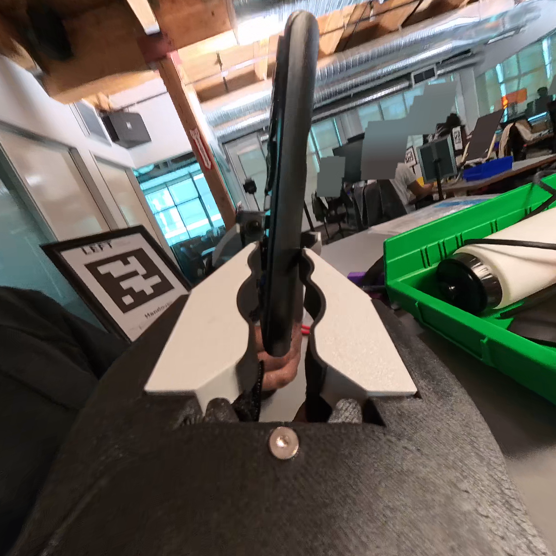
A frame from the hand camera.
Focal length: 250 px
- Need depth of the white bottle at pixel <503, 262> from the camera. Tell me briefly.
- Somewhere near 0.235 m.
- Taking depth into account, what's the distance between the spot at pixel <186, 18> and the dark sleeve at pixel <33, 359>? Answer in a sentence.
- It comes to 3.620 m.
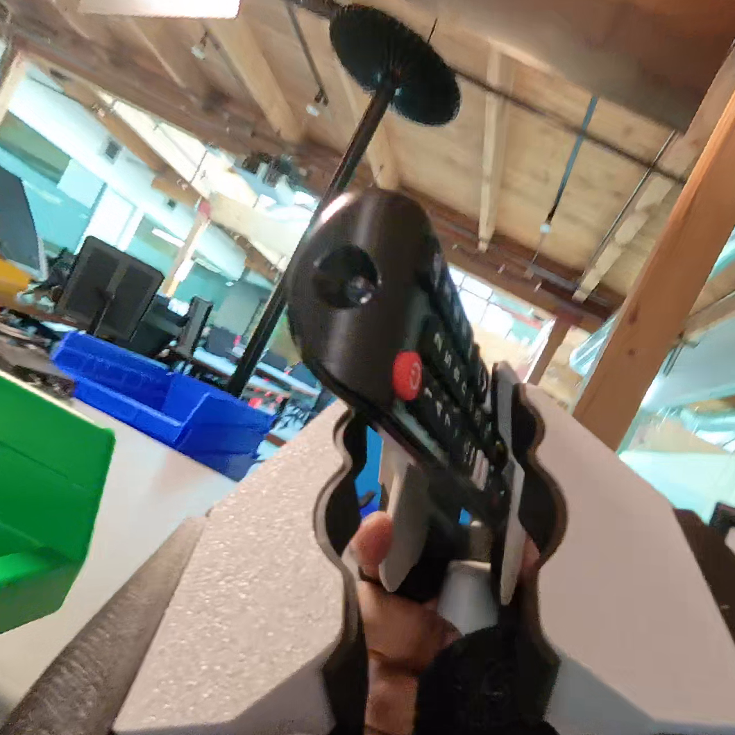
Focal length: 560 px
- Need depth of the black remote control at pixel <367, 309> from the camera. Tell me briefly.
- Somewhere near 0.099 m.
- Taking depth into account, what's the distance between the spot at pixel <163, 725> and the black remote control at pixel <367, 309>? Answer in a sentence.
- It comes to 0.067 m.
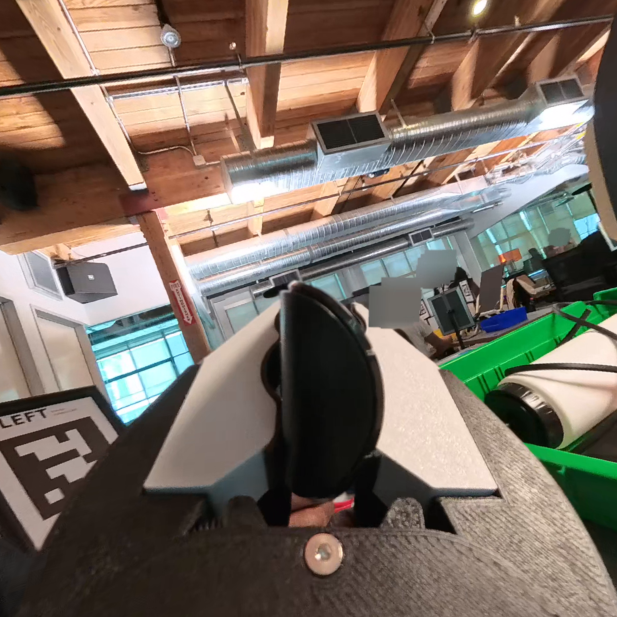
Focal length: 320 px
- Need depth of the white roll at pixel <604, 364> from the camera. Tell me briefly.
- Somewhere near 0.251 m.
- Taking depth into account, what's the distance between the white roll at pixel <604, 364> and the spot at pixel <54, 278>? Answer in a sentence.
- It comes to 4.706 m.
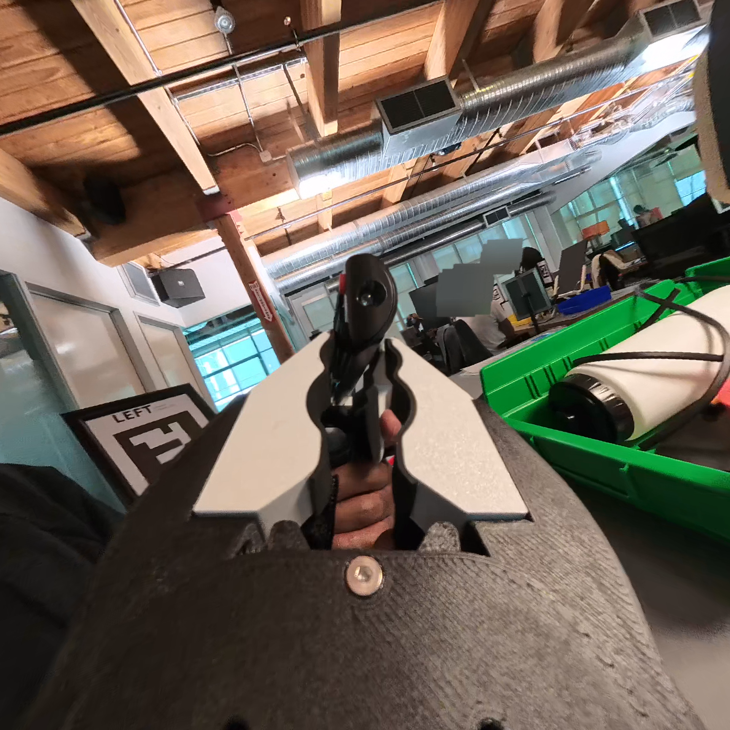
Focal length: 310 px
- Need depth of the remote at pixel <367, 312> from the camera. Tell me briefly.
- Somewhere near 0.125 m.
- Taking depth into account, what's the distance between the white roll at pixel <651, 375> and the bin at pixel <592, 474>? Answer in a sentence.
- It comes to 0.113 m.
